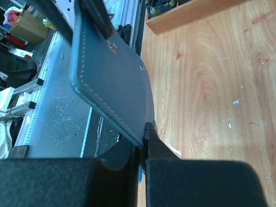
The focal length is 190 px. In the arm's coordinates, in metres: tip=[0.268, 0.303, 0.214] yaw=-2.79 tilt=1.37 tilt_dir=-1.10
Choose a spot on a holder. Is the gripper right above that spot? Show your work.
Holder: pixel (108, 77)
Going straight down, the gripper lands at: (211, 162)
Error right in the image ≈ 0.026 m, ignoring height (the point only appears left of the landing spot because of the viewpoint)
Error up in the image ≈ -0.002 m
Image right, in the arm's axes = (cos(yaw), sin(yaw)) = (cos(-2.79), sin(-2.79)) = (-0.939, -0.344)
Image up, in the arm's axes = (-sin(yaw), cos(yaw)) = (0.344, -0.939)
Move = error right · image right + error up · image up = 0.026 · (-0.939, -0.344) + (-0.002) · (0.344, -0.939) = (-0.025, -0.007) m
New position = tip + move = (0.268, 0.303) + (-0.025, -0.007) = (0.243, 0.296) m
Length of the move = √((-0.025)² + (-0.007)²) = 0.026 m
Lined up (within 0.02 m)? 0.026 ≥ 0.02, so no
